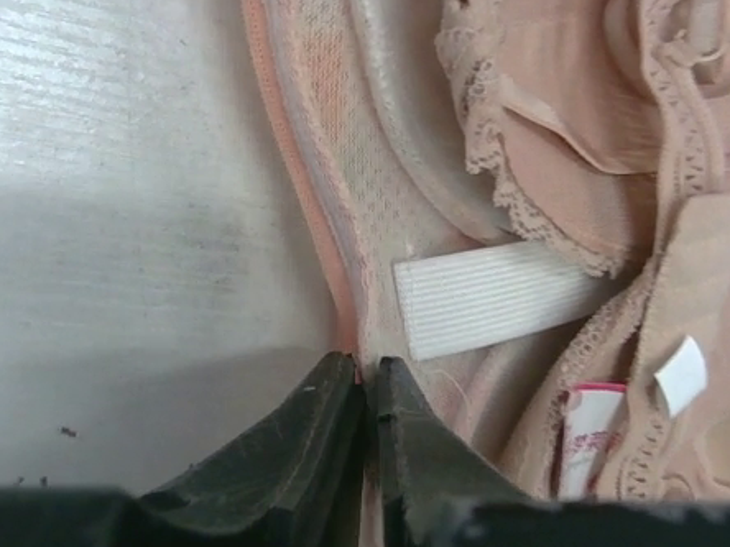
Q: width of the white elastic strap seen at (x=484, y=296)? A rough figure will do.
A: 2 centimetres
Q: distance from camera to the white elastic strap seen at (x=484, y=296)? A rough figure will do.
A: 17 centimetres
